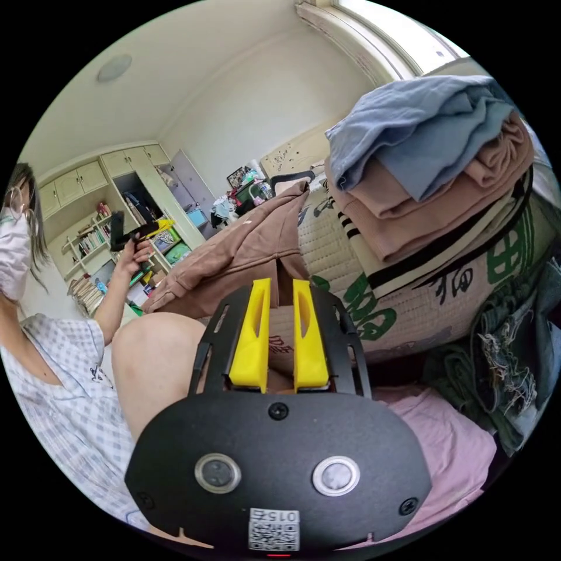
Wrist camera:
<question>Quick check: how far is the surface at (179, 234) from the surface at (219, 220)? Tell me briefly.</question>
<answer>About 0.72 m.</answer>
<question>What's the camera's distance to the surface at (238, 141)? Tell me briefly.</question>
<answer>It's 1.89 m away.</answer>
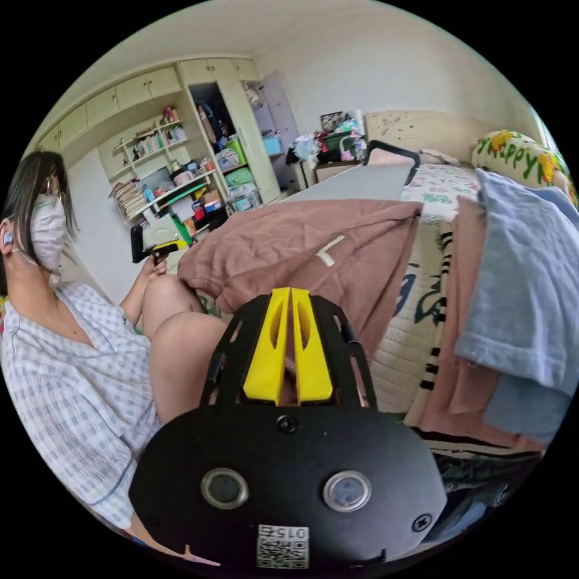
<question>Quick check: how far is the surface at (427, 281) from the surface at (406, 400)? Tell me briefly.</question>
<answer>About 0.16 m.</answer>
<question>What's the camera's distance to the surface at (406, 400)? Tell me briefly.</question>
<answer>It's 0.12 m away.</answer>
